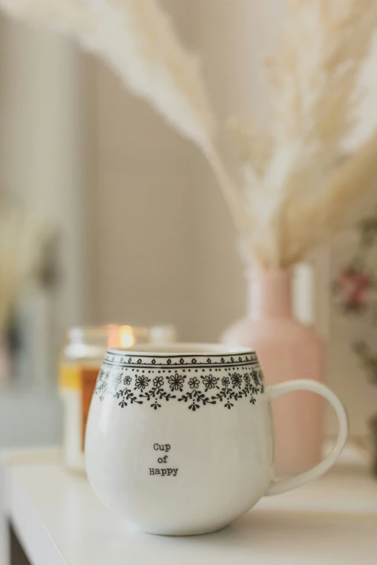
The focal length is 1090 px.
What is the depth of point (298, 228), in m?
0.673
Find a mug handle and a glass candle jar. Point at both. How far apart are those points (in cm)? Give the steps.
Mug handle: pixel (339, 444), depth: about 55.5 cm
Glass candle jar: pixel (87, 374), depth: about 68.8 cm
Offset in the image plane: about 14.3 cm
Depth offset = 68.8 - 55.5 = 13.3 cm
Straight-line distance = sqrt(offset in the image plane^2 + depth offset^2) = sqrt(14.3^2 + 13.3^2) = 19.5 cm
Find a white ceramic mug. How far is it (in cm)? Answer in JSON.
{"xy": [189, 436], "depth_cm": 52.1}
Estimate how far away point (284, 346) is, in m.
0.668
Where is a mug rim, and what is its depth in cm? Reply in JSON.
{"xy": [180, 350], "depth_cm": 59.3}
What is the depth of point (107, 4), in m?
0.640
